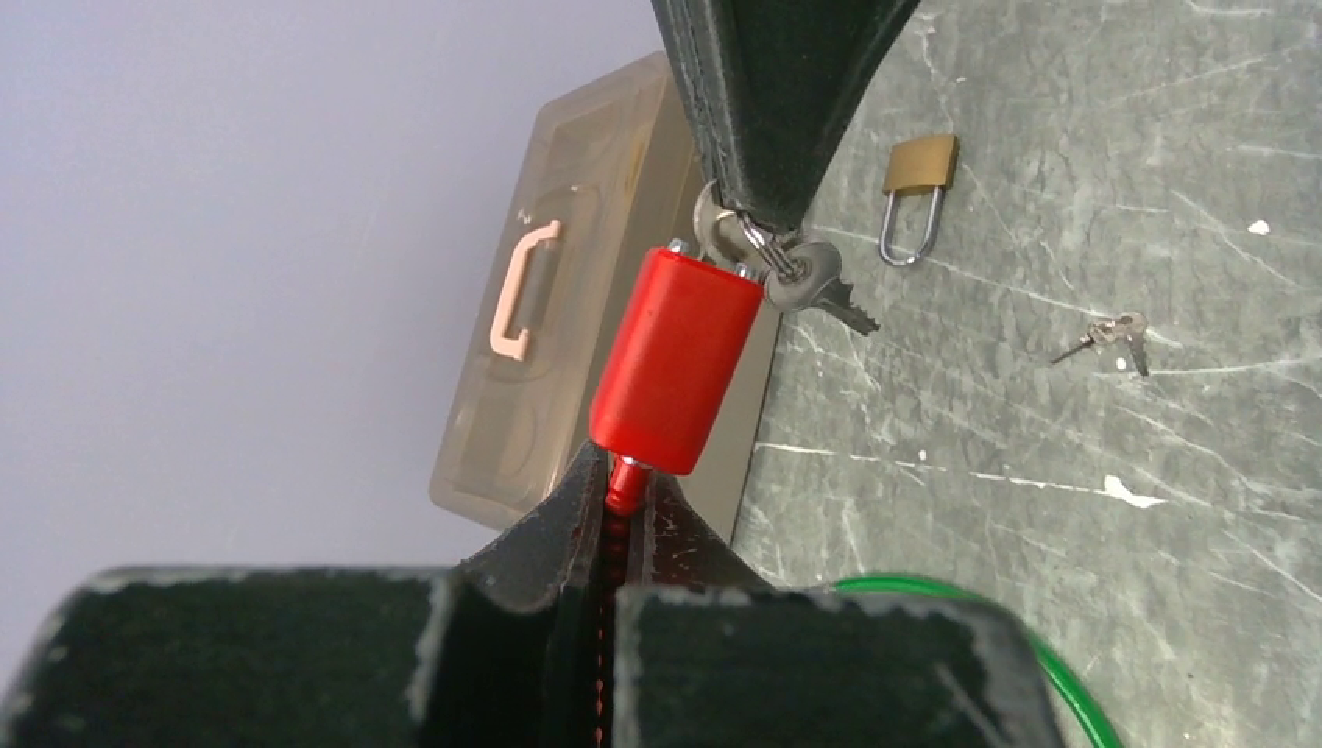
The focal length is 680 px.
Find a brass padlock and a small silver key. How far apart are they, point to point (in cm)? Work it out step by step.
Brass padlock: at (920, 170), depth ≈ 56.5 cm
Small silver key: at (814, 287), depth ≈ 11.8 cm
Difference across the image ≈ 25.0 cm
Depth difference = 56.5 - 11.8 = 44.7 cm
Straight-line distance = sqrt(difference across the image^2 + depth difference^2) = sqrt(25.0^2 + 44.7^2) = 51.2 cm
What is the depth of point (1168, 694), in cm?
37.0
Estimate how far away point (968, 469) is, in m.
0.482
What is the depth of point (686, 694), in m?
0.031
